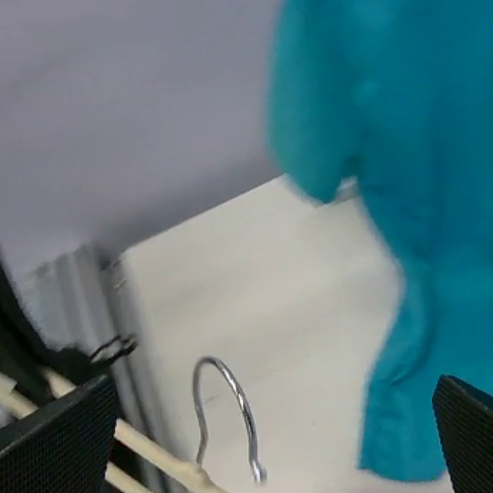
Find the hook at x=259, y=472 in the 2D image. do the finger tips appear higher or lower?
Higher
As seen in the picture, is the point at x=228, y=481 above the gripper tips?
No
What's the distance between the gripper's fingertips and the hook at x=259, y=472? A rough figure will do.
Around 42 cm
